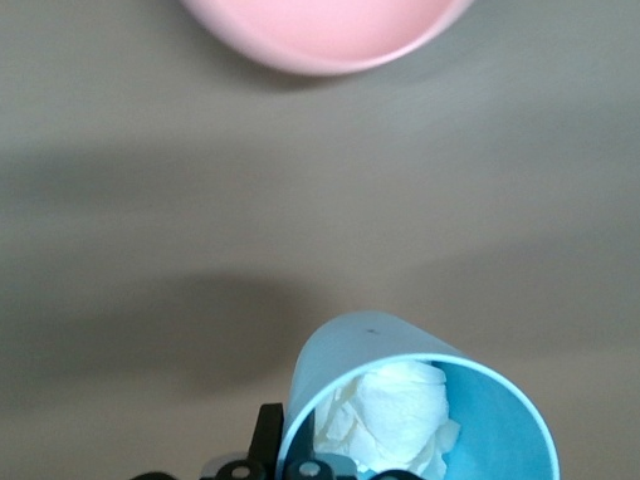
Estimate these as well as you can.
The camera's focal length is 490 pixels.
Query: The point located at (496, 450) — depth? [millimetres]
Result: 171 millimetres
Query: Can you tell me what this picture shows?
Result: A black gripper holds a light blue cup with crumpled white material inside, above a plain greyish surface with a pink, round-edged dish or bowl partly in view at the top.
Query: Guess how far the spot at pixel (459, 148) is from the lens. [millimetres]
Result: 269 millimetres
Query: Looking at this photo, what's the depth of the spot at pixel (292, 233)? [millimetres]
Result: 270 millimetres
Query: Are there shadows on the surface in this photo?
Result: Yes, there are soft dark shadows on the surface.
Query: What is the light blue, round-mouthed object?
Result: It is a cup.
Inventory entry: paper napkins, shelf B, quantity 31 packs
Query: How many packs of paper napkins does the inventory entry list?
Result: The entry lists 31 packs of paper napkins.
